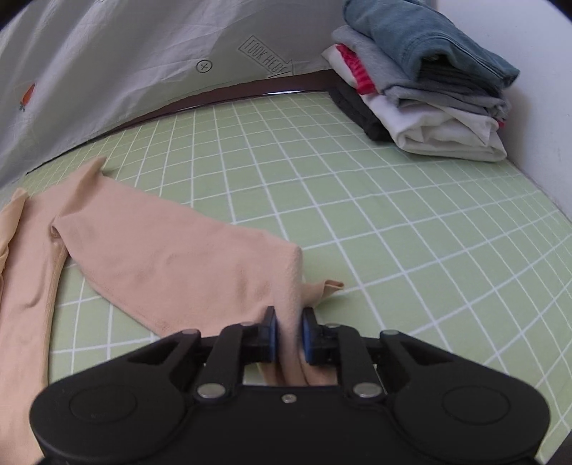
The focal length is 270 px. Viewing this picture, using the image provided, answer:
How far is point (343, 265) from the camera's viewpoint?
0.648ft

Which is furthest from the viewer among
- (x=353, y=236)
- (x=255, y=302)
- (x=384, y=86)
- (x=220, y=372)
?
(x=384, y=86)

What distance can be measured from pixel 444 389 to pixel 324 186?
0.773 ft

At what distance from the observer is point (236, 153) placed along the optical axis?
317mm

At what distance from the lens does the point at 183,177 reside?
0.932 ft

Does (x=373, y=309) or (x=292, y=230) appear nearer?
(x=373, y=309)

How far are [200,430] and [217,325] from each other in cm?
10.9

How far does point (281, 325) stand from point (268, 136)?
0.30 meters

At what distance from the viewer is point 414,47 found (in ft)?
0.65

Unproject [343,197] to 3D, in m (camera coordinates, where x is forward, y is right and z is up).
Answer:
(0.252, 0.049, 0.050)

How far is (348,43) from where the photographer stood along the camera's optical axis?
31.1cm

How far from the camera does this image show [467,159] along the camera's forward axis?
0.32 m

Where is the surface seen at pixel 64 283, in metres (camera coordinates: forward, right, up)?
(0.183, -0.216, -0.032)

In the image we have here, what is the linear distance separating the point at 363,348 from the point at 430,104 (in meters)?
0.31

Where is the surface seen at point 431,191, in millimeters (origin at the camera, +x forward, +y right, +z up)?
(262, 154, 64)

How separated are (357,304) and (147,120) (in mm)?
532

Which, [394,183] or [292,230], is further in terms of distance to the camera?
[394,183]

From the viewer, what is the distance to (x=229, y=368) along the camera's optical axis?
0.07 metres

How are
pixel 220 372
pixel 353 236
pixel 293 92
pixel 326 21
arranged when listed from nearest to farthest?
1. pixel 220 372
2. pixel 353 236
3. pixel 326 21
4. pixel 293 92

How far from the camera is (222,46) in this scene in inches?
14.04

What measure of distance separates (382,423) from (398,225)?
0.20m

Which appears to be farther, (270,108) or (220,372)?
(270,108)

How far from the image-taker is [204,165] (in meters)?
0.30
